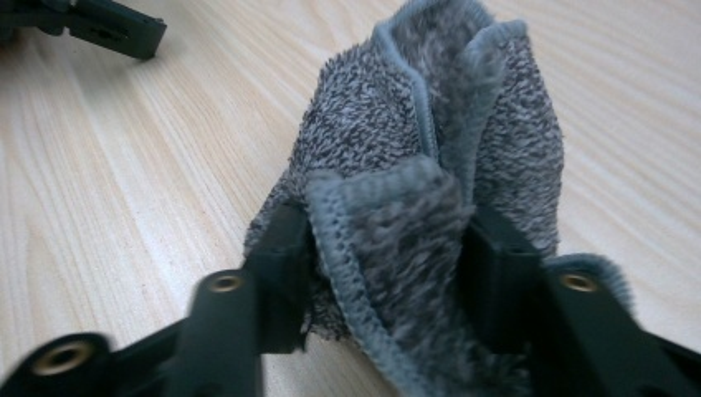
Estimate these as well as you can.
How far is the spot at (136,192) beyond the spot at (415,78) as seen from the camera in centimetres? Leave out the unit. -> 7.4
Is the camera more than 6 cm away from the cloth @ (438,141)? -> Yep.
Estimate the distance from the camera to the spot at (681,63). Use centimetres. Leave out the unit. -> 18.9
In three-dimensional space, how far apart are the cloth @ (438,141) and the spot at (681,63) in centimetres? Leave out the unit. -> 19.0
is the spot at (543,110) closer than 5 cm to the camera -> Nope.
